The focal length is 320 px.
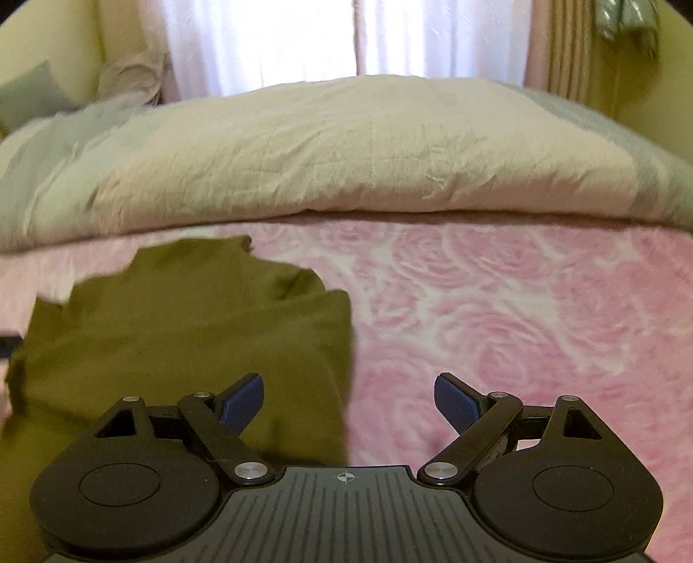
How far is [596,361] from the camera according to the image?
228 mm

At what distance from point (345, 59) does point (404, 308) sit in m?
1.269

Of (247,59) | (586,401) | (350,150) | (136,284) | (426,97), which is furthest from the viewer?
(247,59)

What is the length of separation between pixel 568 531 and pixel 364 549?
35 millimetres

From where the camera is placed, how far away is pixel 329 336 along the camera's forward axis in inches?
9.37

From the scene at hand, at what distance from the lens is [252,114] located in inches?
19.45

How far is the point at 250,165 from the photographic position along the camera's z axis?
37.4 cm

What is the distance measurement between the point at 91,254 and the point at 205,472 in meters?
0.512

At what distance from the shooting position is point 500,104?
51.1 cm

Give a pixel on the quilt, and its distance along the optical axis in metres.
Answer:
[346, 147], 0.375 metres

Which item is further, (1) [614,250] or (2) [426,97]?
(2) [426,97]

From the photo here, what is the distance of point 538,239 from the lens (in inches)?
14.19

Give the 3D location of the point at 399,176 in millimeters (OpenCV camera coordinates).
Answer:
(63, -149, 360)

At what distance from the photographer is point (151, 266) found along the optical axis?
0.341 meters

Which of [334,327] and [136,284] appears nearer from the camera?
[334,327]

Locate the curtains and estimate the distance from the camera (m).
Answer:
[346, 39], 0.998 m

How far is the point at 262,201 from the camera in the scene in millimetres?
380

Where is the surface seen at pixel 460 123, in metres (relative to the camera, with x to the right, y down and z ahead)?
(0.165, -0.261, 0.401)

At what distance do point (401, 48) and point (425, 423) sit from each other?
138.3 centimetres
